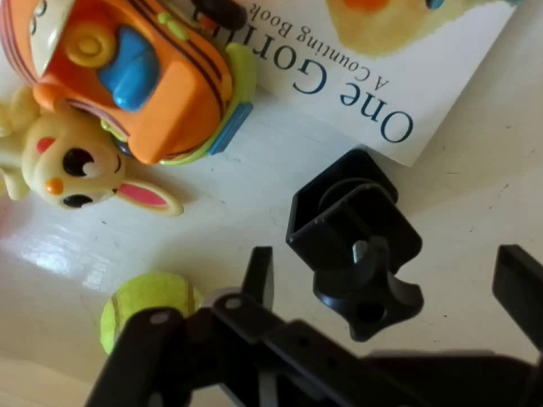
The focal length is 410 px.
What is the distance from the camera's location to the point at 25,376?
323mm

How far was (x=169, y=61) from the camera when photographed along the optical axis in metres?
0.179

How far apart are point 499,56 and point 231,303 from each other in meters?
0.202

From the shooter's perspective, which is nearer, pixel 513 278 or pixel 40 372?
pixel 513 278

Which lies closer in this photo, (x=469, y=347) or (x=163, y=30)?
(x=163, y=30)

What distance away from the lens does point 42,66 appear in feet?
0.592

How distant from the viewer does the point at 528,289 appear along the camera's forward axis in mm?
128

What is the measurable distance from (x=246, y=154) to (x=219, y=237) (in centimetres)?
6.1

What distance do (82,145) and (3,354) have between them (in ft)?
0.671

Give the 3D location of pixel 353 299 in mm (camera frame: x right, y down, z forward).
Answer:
(29, 34, 144)

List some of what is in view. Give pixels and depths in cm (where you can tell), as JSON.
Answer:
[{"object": "rabbit toy", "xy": [74, 164], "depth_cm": 22.4}, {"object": "orange toy car", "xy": [170, 107], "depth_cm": 17.4}, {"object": "tennis ball", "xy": [147, 306]}, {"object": "book", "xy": [362, 68], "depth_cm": 21.8}, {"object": "lobed knob", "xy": [365, 294], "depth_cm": 14.3}]

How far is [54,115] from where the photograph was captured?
0.228 m

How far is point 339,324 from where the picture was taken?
11.64 inches

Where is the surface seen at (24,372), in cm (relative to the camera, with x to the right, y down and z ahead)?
(-18.2, 12.6, 32.6)

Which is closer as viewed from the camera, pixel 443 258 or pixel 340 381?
pixel 340 381

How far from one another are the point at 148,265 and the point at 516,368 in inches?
9.71

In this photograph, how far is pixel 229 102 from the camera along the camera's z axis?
7.71 inches

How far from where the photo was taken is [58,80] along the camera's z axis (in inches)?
7.46
